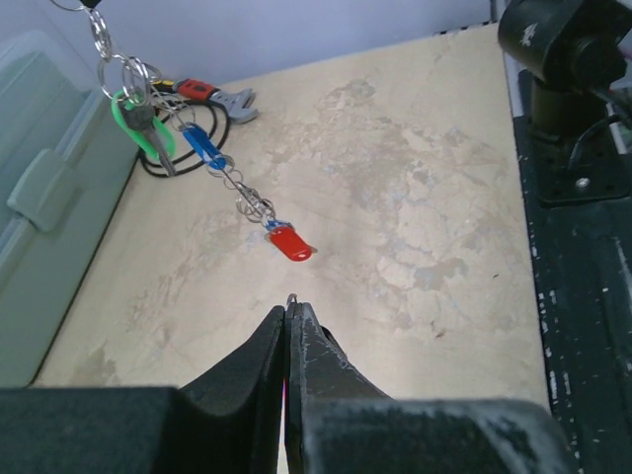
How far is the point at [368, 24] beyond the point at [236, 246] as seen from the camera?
17.8 cm

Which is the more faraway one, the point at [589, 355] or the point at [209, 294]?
The point at [209, 294]

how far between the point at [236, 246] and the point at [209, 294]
6.4 cm

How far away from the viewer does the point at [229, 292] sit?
45.1 cm

